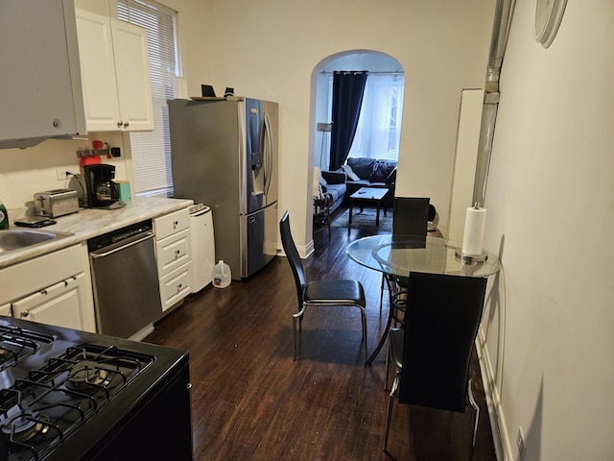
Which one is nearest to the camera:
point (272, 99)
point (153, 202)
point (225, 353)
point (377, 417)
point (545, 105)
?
point (545, 105)

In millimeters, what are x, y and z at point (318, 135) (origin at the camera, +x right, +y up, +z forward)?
(247, 1944, 8297)

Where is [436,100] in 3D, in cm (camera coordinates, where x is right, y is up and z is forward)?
(131, 131, 406)

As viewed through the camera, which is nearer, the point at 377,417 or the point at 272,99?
the point at 377,417

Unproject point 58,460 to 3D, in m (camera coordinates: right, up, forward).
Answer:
(-0.47, -0.43, 0.76)

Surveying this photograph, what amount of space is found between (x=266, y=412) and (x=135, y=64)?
261cm

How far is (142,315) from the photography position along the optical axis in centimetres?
284

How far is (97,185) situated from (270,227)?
6.18 feet

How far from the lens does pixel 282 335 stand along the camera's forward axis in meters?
3.02

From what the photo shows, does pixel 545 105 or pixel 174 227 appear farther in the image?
pixel 174 227

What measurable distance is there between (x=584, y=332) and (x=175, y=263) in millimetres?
2782

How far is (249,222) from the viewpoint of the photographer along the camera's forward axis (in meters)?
3.92

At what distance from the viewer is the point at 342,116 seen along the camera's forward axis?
8102 millimetres

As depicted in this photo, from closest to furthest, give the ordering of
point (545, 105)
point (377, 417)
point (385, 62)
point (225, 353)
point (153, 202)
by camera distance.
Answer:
point (545, 105), point (377, 417), point (225, 353), point (153, 202), point (385, 62)

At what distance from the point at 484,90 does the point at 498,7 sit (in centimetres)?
65

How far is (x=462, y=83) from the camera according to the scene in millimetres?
3947

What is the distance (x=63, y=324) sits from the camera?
87.8 inches

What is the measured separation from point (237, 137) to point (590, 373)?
314cm

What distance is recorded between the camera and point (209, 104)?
3.65 m

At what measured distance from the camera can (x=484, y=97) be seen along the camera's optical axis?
3406 millimetres

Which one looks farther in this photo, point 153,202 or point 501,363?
point 153,202

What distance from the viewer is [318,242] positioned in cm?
555

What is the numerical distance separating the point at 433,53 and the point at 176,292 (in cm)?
329
